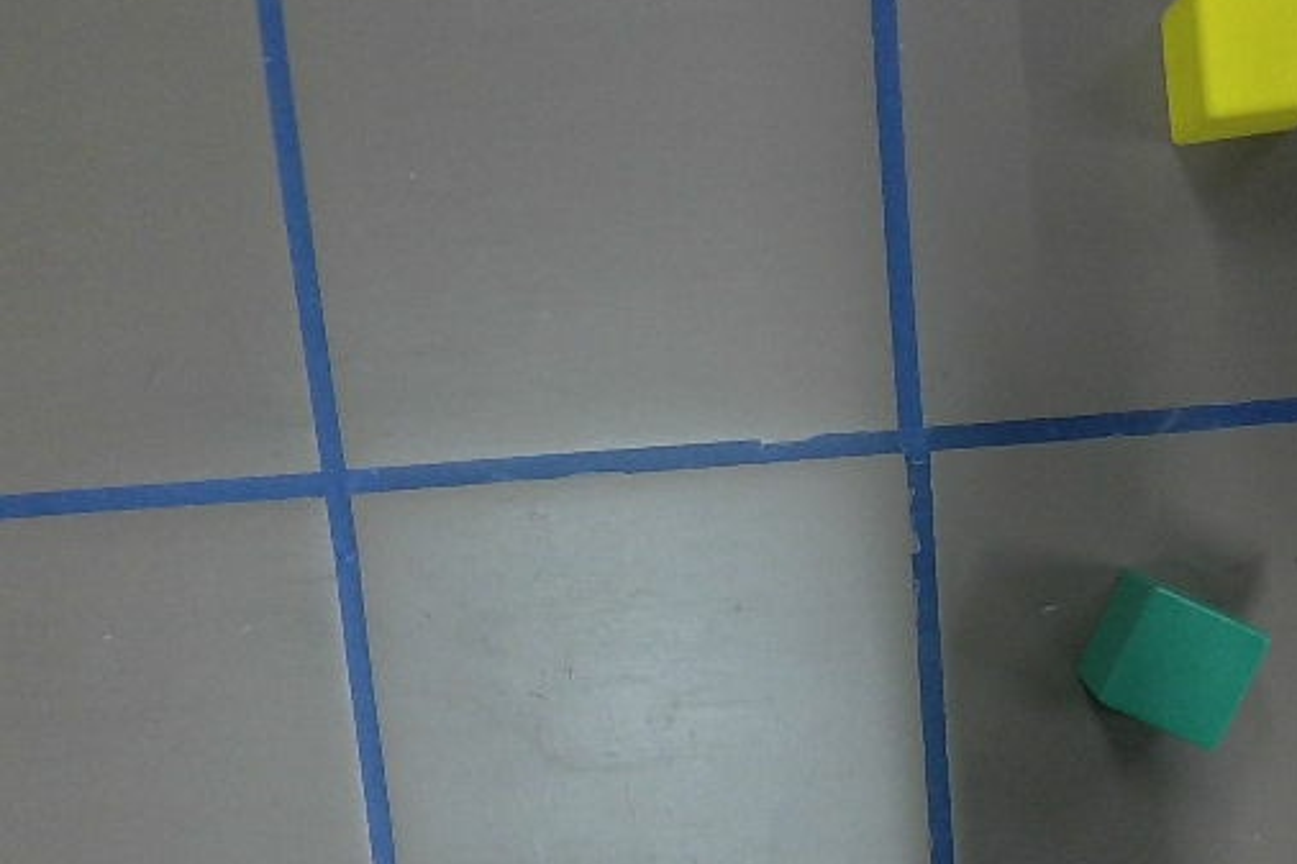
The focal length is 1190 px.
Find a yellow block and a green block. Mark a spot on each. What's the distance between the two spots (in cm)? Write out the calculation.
Yellow block: at (1249, 32), depth ≈ 41.6 cm
Green block: at (1170, 660), depth ≈ 44.6 cm
Gap across the image ≈ 22.3 cm
Depth gap = 44.6 - 41.6 = 3.0 cm
Distance = √(gap across the image² + depth gap²) = √(22.3² + 3.0²) = 22.5 cm
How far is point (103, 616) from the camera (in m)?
0.503
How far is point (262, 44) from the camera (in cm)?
46.8
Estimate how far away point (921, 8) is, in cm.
46.3
